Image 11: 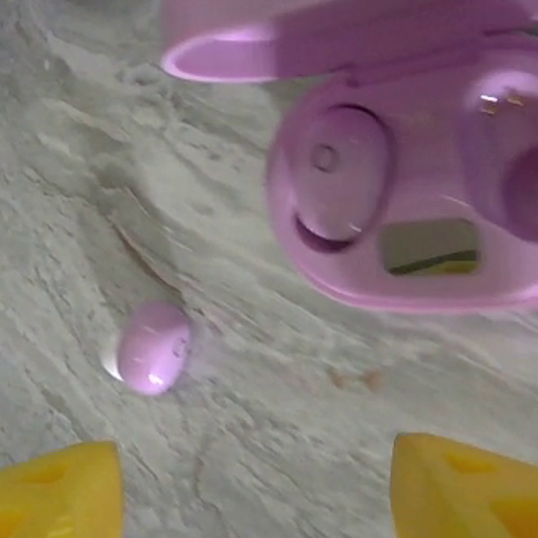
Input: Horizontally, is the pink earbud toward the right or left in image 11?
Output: left
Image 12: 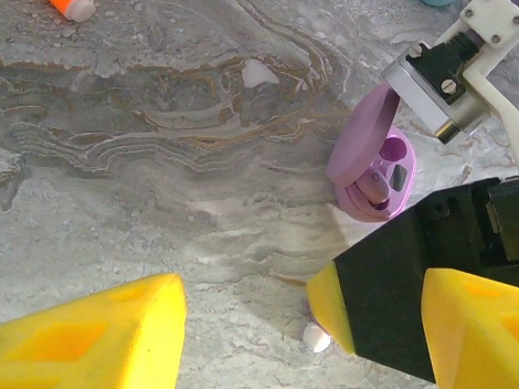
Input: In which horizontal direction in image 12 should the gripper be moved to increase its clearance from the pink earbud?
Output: left
